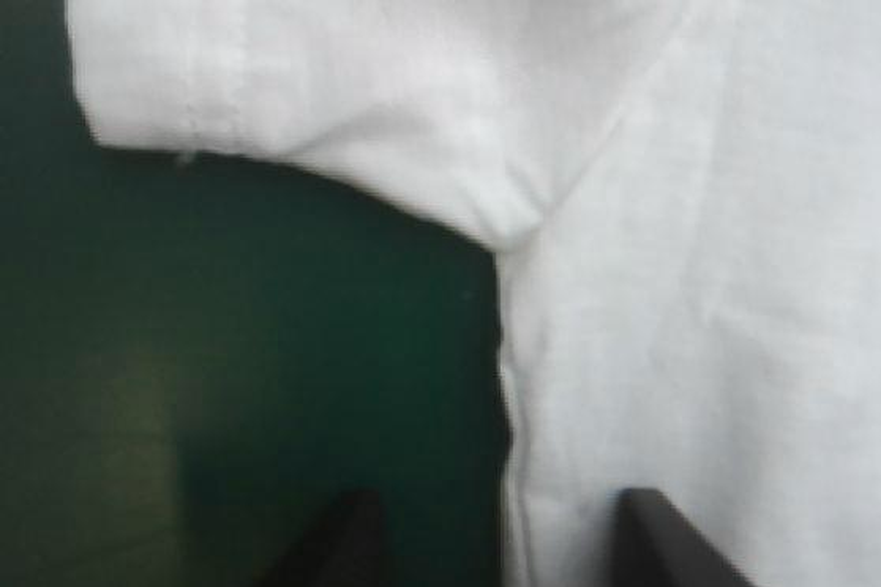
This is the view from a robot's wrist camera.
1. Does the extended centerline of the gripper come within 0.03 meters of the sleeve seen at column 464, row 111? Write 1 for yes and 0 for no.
0
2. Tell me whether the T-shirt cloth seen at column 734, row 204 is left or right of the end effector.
Confirmed: right.
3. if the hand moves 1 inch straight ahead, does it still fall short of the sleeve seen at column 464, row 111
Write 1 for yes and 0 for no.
0
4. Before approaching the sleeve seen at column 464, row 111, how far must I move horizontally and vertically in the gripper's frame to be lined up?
The alignment correction needed for the sleeve seen at column 464, row 111 in the gripper's own frame is 0.006 meters left and 0.063 meters up.
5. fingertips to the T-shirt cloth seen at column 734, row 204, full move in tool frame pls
The gripper should go 0.034 meters right, 0.049 meters up and 0.016 meters forward.
